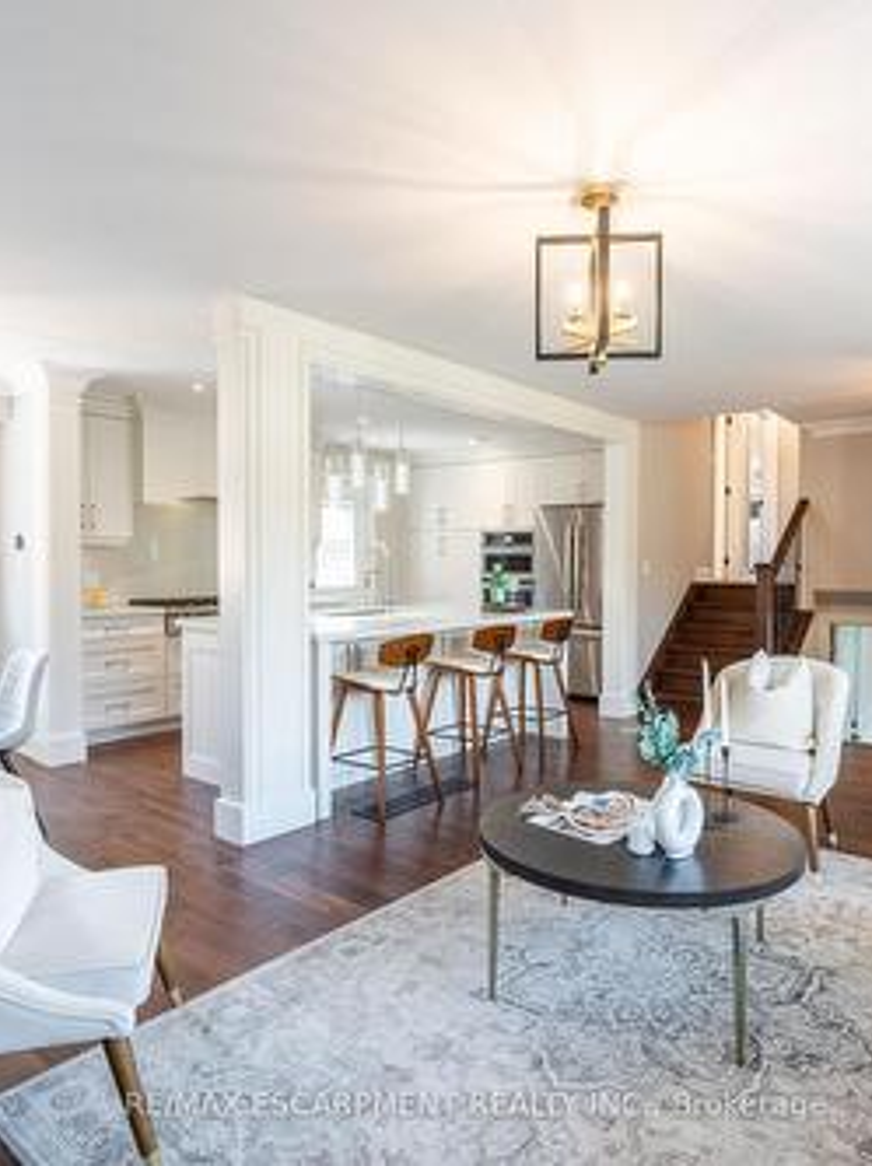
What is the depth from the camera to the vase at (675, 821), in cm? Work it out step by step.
Edges: (678, 772), (677, 859)
True size across the view ≈ 24.8 cm
Apparent size = √((678 − 677)² + (859 − 772)²) = 87 px
Focal length ≈ 790 px
Depth = focal length × true size ÷ apparent size = 790 × 24.8 ÷ 87 = 225.2 cm
